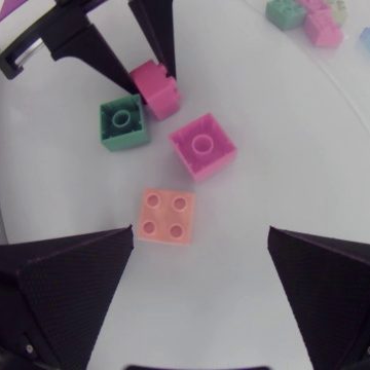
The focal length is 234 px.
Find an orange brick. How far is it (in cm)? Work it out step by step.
Position in the image: (166, 217)
Opposite edges: (163, 242), (169, 190)
Span in pixels = √((169 − 163)² + (242 − 190)²) = 52 px
Real span ≈ 3.1 cm
Distance from the camera = focal length × real span / span in pixels = 234 × 3.1 / 52 = 13.9 cm
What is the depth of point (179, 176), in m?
0.16
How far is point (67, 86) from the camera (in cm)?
18.9
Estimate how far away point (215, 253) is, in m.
0.14
